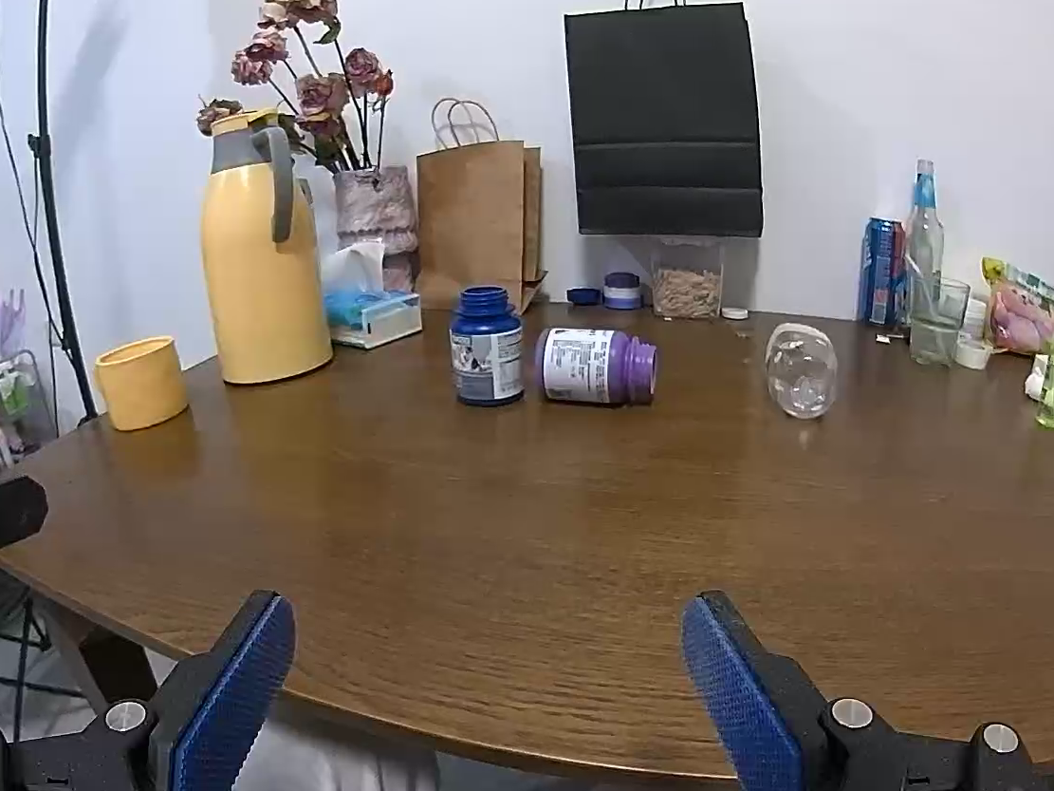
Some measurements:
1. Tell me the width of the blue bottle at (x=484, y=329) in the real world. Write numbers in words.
six centimetres
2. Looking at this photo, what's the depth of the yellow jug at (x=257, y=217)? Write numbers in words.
fifty-five centimetres
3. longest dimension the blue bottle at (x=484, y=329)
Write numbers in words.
ten centimetres
